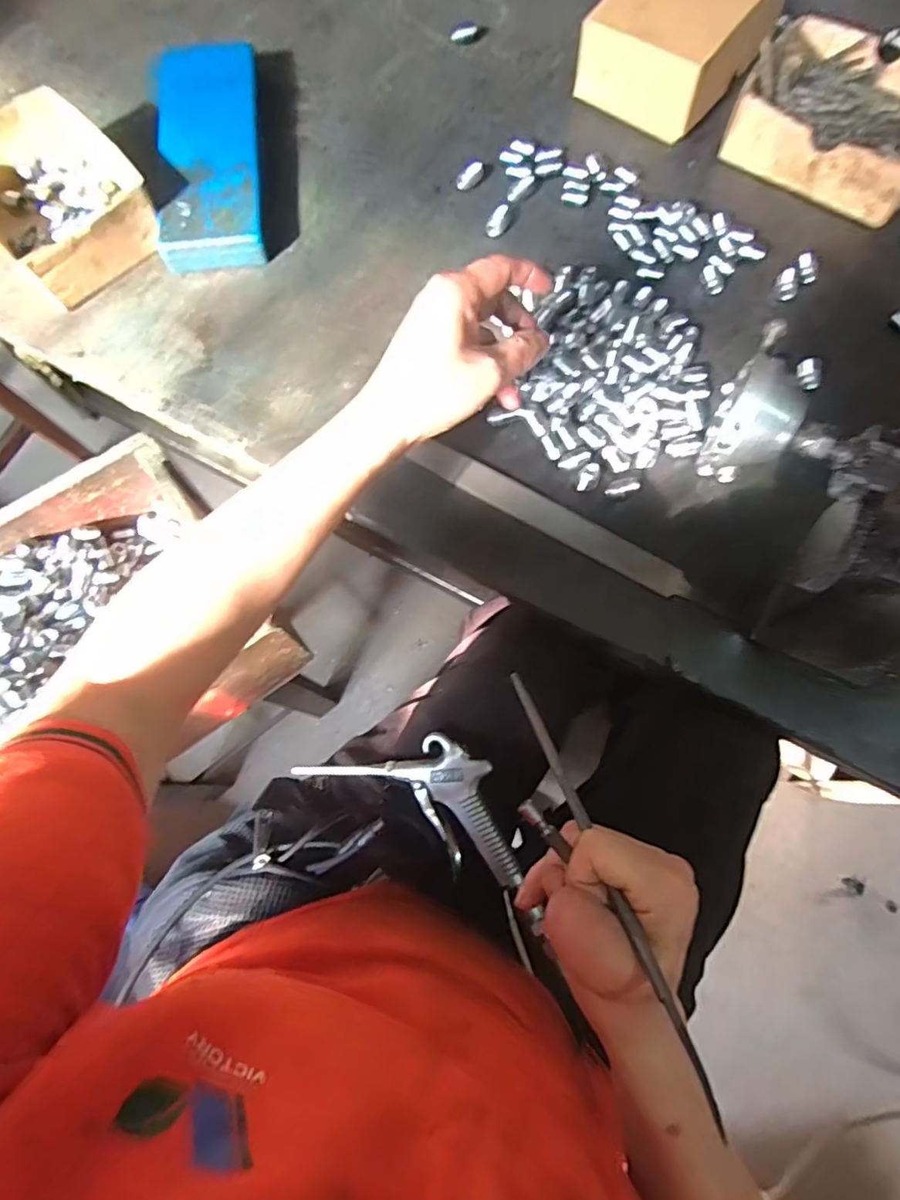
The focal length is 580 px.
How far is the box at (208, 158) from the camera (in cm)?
53.1
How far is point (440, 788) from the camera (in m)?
0.457
